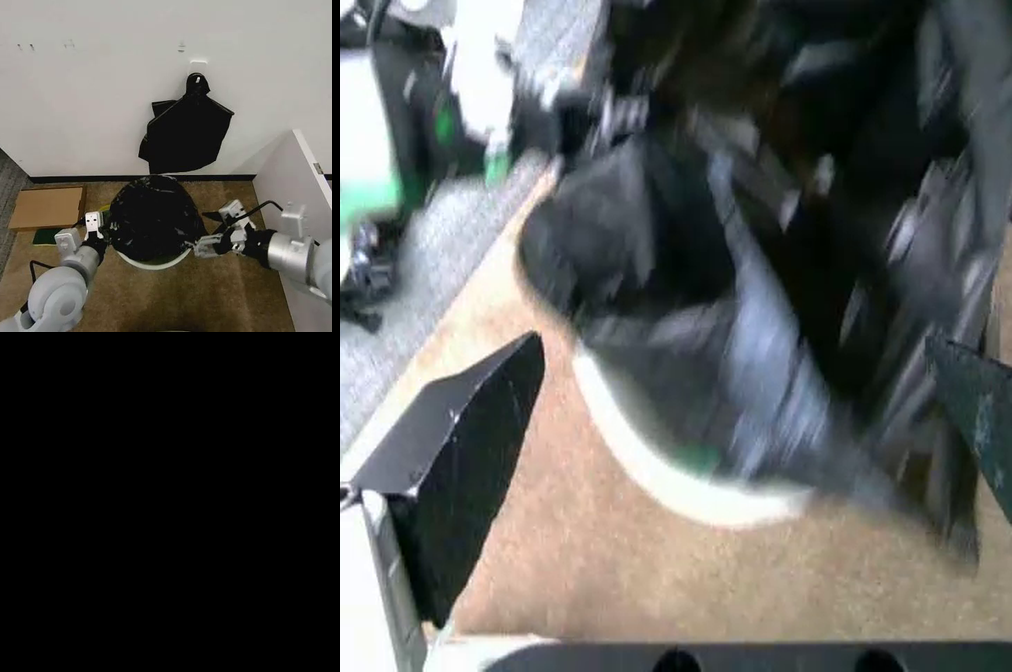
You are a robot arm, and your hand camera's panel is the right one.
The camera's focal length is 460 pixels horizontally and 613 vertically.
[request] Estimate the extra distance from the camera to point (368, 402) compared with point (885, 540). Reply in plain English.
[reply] Estimated 0.397m.
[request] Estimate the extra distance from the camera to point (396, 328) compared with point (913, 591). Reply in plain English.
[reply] Estimated 0.430m.
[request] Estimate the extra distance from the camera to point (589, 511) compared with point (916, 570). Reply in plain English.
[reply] Estimated 0.150m.
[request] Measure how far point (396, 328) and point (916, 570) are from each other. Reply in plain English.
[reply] My estimate is 0.928m.
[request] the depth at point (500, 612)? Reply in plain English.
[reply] 0.619m or so.
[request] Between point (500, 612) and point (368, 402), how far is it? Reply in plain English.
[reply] The distance is about 0.482m.
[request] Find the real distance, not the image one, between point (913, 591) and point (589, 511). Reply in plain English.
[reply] 0.397m or so.
